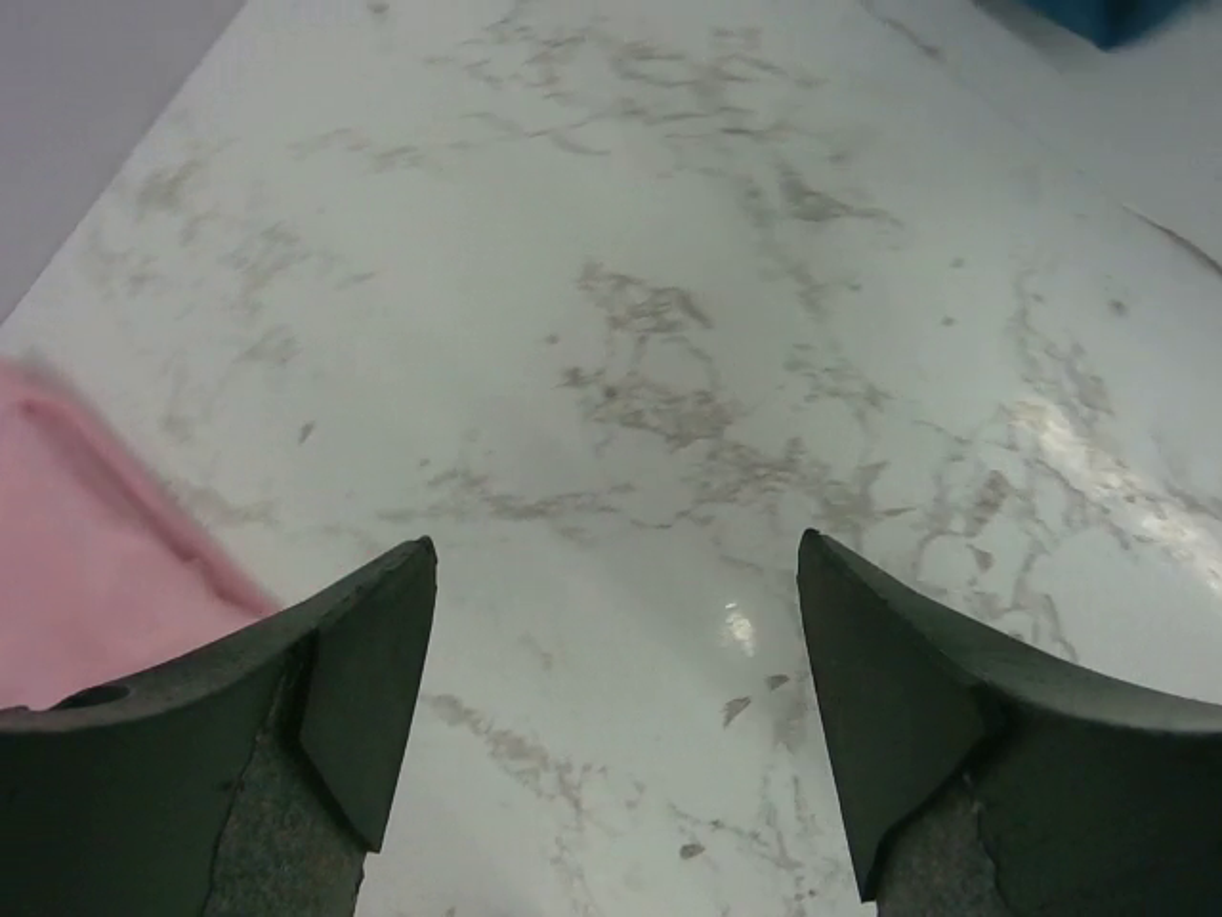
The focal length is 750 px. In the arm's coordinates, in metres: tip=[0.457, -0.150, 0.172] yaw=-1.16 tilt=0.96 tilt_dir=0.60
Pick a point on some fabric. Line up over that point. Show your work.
Fabric: at (117, 587)
Going straight down, the gripper lands at: (717, 526)
Gap right in the image ≈ -0.271 m
Gap up in the image ≈ -0.029 m
Image right, in the arm's axes = (cos(yaw), sin(yaw)) = (cos(-1.16), sin(-1.16)) = (0.399, -0.917)
Image up, in the arm's axes = (-sin(yaw), cos(yaw)) = (0.917, 0.399)
Move = gap right · image right + gap up · image up = -0.271 · (0.399, -0.917) + (-0.029) · (0.917, 0.399) = (-0.135, 0.237) m
New position = tip + move = (0.457, -0.150) + (-0.135, 0.237) = (0.322, 0.087) m
Length of the move = √((-0.135)² + 0.237²) = 0.273 m
Lined up to begin with (within 0.02 m)? 0.273 ≥ 0.02, so no
